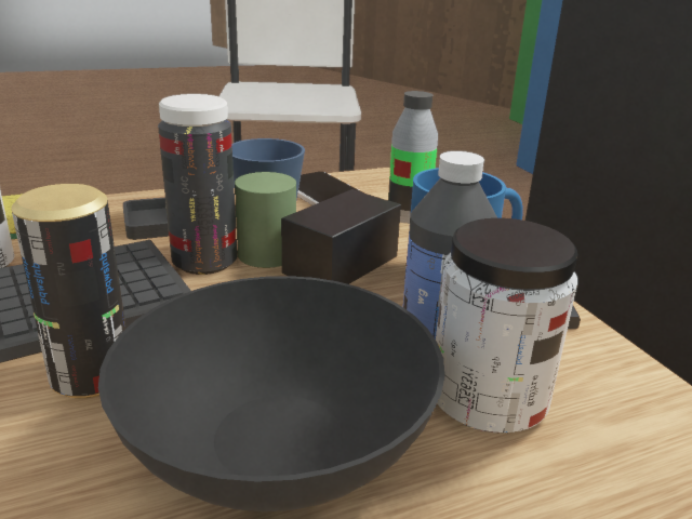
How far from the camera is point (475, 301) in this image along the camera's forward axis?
37.0cm

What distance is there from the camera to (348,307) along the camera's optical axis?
17.58 inches

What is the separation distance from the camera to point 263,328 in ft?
1.484

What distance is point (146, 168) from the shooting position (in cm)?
277.4

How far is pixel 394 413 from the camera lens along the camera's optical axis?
392mm

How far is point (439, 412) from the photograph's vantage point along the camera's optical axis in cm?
42.6

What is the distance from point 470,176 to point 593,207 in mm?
529

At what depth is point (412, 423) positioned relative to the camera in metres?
0.364

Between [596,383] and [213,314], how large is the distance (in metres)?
0.278

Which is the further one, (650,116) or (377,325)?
(650,116)

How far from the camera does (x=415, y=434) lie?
1.051 feet

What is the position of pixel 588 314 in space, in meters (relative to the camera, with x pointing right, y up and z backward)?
(0.209, -0.047, -0.547)

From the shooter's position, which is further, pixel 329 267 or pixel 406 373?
pixel 329 267

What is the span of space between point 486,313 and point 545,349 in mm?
45

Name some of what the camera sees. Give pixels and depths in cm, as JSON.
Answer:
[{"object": "jar", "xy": [504, 321], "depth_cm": 36.6}, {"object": "can", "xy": [70, 281], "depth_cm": 38.6}, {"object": "bowl", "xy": [271, 390], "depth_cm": 43.4}]

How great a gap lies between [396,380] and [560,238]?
0.136m

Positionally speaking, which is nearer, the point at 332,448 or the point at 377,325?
the point at 332,448

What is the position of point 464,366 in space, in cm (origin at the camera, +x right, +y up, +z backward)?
(7.3, -6.5, -39.2)
